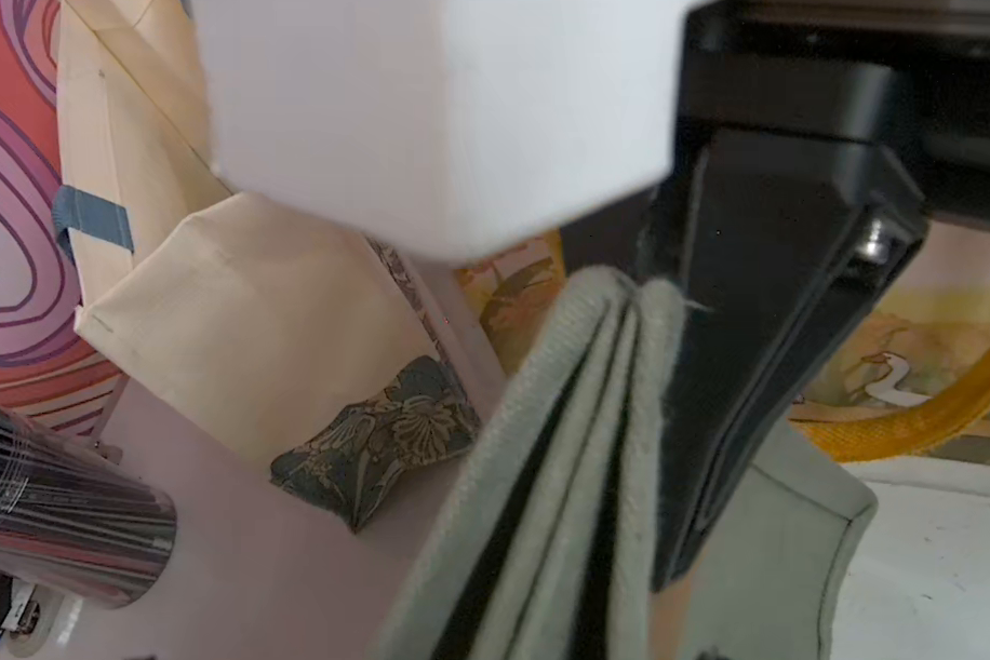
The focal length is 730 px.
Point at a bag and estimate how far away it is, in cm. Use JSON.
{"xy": [273, 323], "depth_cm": 34.6}
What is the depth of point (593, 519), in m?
0.09
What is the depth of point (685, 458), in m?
0.12
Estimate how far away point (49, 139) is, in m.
0.62
